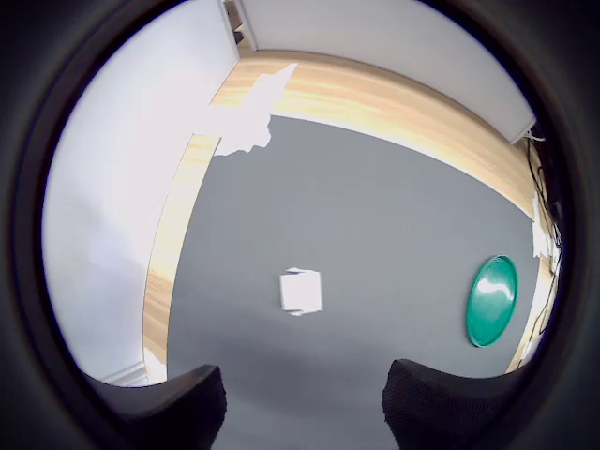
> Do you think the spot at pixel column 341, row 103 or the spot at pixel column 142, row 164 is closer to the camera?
The spot at pixel column 142, row 164.
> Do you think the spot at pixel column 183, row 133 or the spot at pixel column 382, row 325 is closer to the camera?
The spot at pixel column 382, row 325.
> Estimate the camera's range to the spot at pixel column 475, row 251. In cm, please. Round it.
Roughly 17 centimetres.
